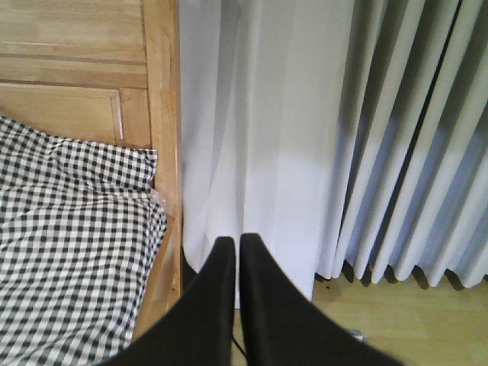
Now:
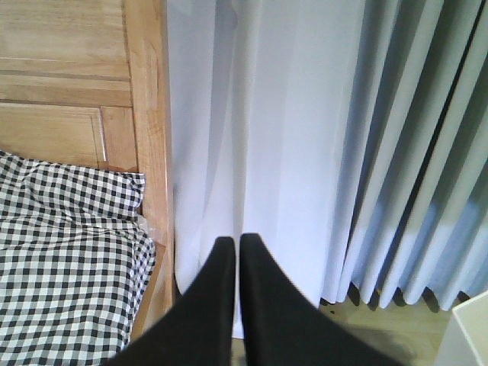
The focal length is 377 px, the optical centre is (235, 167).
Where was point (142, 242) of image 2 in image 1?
[155, 210]
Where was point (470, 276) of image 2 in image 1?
[457, 255]
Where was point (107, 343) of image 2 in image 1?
[128, 285]
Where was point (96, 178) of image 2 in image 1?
[114, 153]
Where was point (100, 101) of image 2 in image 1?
[119, 83]
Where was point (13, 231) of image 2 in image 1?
[44, 195]
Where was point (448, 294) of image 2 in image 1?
[436, 272]
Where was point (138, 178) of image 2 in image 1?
[151, 153]
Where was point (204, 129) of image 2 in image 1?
[210, 112]
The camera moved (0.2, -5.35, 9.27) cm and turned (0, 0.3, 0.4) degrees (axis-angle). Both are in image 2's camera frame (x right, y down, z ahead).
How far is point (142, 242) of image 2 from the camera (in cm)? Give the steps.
Match in image 1: (155, 210)
Lens distortion: small
Corrected for the turn = (155, 210) rotated by (0, -0.3, -0.4) degrees = (153, 211)
Disparity in y = 211 - 242 = -31 px
Pixels from centre = 211 - 167 = 44 px
Depth = (focal length × move down - pixels from centre × move ahead) / disparity = (377 × (-5.35) - 44 × 9.27) / (-31) = (-2016.95 - 407.88) / (-31) = -2424.83 / (-31) = 78.2 cm
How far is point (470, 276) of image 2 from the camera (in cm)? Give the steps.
Match in image 1: (457, 255)
Lens distortion: small
Corrected for the turn = (457, 255) rotated by (0, -0.3, -0.4) degrees = (455, 253)
Disparity in y = 253 - 276 = -23 px
Pixels from centre = 253 - 167 = 86 px
Depth = (focal length × move down - pixels from centre × move ahead) / disparity = (377 × (-5.35) - 86 × 9.27) / (-23) = (-2016.95 - 797.22) / (-23) = -2814.17 / (-23) = 122.4 cm
